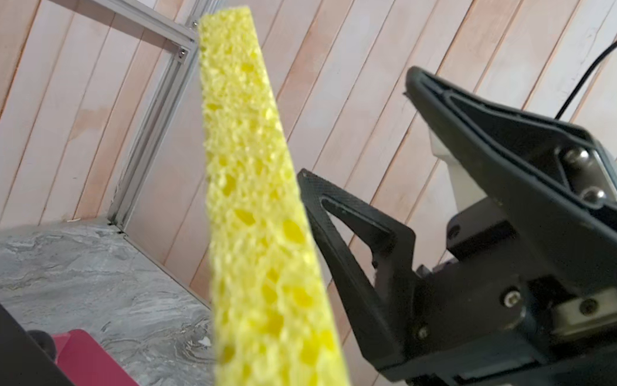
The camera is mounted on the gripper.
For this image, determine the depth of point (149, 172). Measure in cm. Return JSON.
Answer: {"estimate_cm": 79.6}
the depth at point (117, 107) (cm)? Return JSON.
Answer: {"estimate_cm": 69.0}
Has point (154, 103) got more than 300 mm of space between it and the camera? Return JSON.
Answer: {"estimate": true}
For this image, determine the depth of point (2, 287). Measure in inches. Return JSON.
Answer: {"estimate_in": 19.3}
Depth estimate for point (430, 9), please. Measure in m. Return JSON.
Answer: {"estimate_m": 0.635}
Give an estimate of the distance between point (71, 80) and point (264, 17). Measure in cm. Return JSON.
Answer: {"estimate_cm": 34.4}
